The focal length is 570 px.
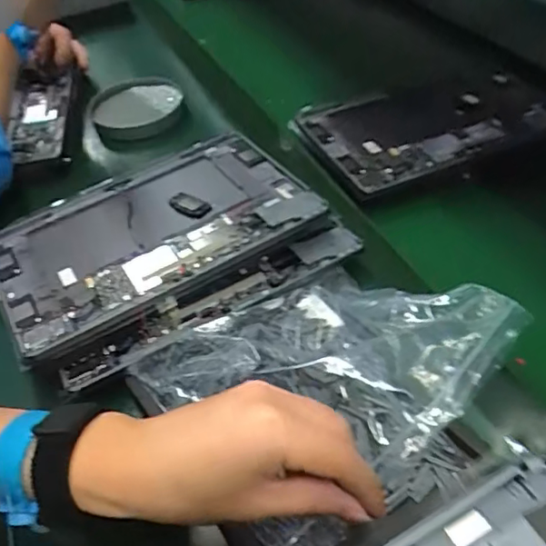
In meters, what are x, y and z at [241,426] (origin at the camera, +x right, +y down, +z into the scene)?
(-0.014, 0.069, 0.250)

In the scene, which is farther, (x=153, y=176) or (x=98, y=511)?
(x=153, y=176)

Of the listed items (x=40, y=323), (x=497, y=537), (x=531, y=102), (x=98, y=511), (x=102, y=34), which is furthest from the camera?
(x=102, y=34)

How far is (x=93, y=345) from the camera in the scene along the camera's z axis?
0.409 meters

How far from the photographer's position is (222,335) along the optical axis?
41.0cm

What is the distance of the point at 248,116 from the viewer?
0.680 m

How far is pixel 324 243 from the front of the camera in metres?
0.479

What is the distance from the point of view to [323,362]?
0.349 m

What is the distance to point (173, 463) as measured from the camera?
9.99 inches

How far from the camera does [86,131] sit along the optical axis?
0.659 m

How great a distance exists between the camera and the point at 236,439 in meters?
0.249

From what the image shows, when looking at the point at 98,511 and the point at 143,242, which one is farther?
the point at 143,242

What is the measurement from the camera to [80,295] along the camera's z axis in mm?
422

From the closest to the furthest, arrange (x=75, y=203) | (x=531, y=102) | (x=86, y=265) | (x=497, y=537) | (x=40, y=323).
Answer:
(x=497, y=537)
(x=40, y=323)
(x=86, y=265)
(x=75, y=203)
(x=531, y=102)

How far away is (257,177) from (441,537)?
394 mm

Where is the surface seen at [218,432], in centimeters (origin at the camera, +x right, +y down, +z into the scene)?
(-2.5, 7.2, 25.2)

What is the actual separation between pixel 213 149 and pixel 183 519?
14.84 inches

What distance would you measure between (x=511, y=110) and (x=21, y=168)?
1.739ft

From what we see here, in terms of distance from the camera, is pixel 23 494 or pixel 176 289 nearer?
pixel 23 494

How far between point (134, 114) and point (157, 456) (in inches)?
20.82

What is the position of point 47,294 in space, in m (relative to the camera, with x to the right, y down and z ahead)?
(-0.170, 0.017, 0.427)

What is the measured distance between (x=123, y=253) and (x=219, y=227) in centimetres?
7.9

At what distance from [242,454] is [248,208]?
26.3 cm
